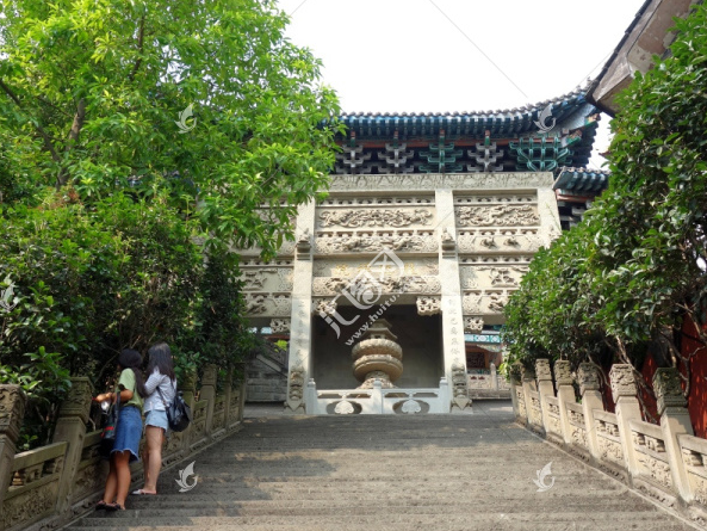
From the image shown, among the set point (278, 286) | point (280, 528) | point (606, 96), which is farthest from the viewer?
point (278, 286)

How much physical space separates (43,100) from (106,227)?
131 inches

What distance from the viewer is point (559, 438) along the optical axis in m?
7.99

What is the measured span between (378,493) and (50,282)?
3426 mm

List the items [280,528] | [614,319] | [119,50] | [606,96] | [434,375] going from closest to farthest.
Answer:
[280,528]
[614,319]
[119,50]
[606,96]
[434,375]

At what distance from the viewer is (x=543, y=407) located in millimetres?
8791

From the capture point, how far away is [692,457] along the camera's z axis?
15.7ft

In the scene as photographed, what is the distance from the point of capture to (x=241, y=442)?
8.56 metres

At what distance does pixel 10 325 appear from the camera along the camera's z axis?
4.59 meters

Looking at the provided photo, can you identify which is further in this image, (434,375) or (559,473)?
(434,375)

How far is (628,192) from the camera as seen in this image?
18.0 feet

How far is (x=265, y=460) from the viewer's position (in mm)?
7277

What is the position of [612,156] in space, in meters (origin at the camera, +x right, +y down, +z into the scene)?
(2.40, -1.00, 5.69)

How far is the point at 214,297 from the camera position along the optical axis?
8.85 metres

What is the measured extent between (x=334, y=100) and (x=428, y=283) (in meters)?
6.61

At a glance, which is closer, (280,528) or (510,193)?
(280,528)

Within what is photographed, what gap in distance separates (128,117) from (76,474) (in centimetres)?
401

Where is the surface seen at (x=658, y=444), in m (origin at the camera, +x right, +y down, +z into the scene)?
(2.74, 1.60, 5.36)

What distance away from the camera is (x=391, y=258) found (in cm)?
1516

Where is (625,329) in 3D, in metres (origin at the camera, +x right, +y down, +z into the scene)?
(2.49, 0.59, 5.53)

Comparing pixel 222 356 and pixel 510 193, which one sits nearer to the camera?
pixel 222 356

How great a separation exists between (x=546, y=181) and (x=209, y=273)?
1022cm

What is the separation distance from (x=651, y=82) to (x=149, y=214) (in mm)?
4956
